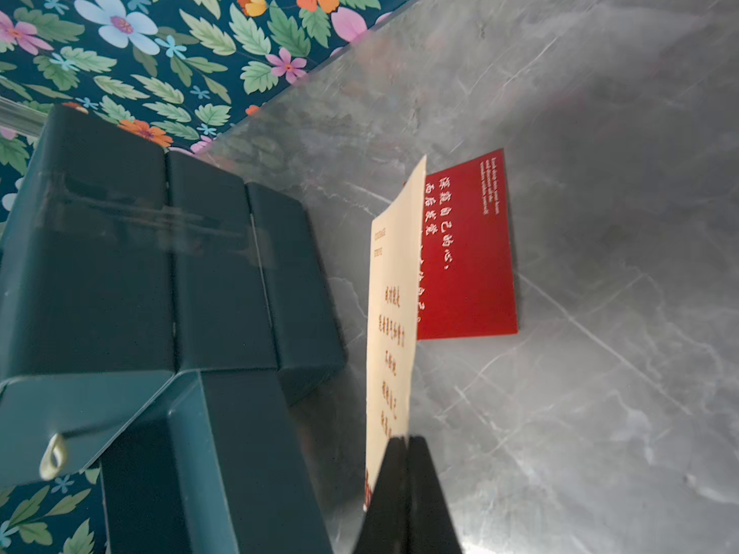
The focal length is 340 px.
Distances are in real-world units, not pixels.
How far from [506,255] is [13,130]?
0.906 metres

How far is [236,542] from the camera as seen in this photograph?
201 mm

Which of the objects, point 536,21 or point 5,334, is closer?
point 5,334

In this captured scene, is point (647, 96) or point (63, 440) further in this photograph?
point (63, 440)

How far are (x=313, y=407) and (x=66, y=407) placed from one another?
20.2 centimetres

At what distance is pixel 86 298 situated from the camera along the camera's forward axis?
0.209 metres

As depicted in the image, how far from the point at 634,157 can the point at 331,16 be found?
1.215 ft

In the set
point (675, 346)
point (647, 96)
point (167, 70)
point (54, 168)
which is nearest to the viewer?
point (675, 346)

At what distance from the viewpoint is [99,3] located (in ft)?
1.414

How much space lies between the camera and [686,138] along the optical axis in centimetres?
19.2

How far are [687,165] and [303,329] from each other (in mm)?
296

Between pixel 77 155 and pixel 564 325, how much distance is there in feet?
1.149

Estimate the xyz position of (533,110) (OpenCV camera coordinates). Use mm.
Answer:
(131, -123, 258)

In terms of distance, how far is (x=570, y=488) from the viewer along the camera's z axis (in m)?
0.206

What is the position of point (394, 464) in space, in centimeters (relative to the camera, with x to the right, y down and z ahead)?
(0.6, 4.1, 8.2)

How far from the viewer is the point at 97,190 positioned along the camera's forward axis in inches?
9.63

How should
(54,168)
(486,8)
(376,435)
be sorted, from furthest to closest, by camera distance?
(486,8) > (54,168) > (376,435)

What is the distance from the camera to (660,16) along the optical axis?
21.0 centimetres

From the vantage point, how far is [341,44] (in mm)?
443

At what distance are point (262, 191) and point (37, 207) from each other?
0.185 meters

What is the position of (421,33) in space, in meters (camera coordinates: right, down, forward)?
(0.057, -0.245, 0.355)

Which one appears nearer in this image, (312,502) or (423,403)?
(312,502)

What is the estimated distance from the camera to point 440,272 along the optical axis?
0.951 ft
